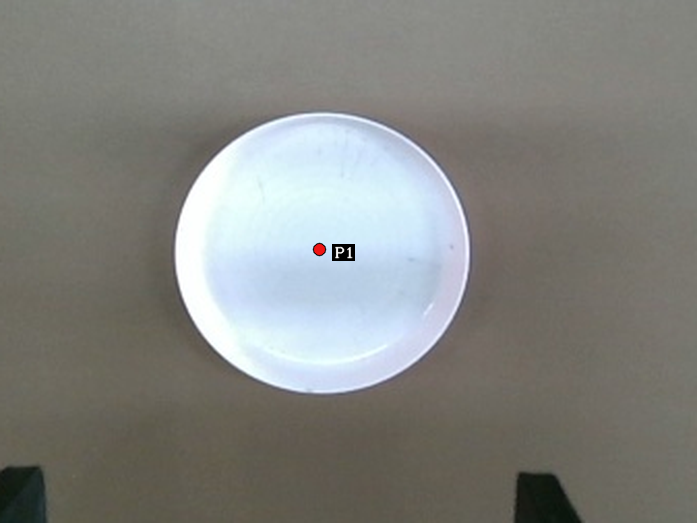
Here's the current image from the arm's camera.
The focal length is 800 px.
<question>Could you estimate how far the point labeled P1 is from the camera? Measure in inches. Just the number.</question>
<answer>20.4</answer>
